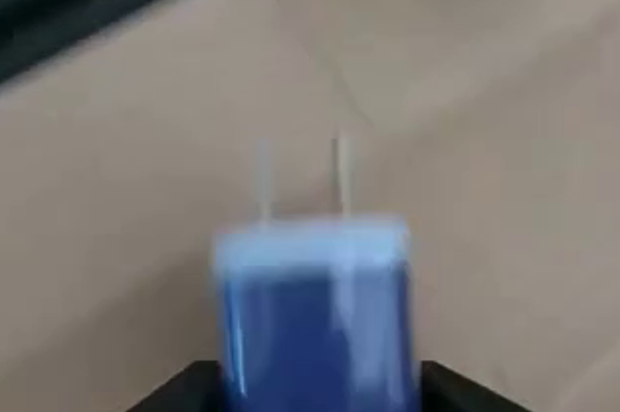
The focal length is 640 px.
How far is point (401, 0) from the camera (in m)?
0.120
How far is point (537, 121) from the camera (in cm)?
11.9
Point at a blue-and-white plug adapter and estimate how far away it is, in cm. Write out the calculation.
Pixel: (319, 345)
Edge pixels: (220, 315), (408, 302)
Apparent span = √((408 - 220)² + (315 - 302)²) = 188 px
Physical span ≈ 2.7 cm
Distance from the camera = focal length × physical span / apparent span = 640 × 2.7 / 188 = 9.2 cm
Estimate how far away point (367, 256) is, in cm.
9.1
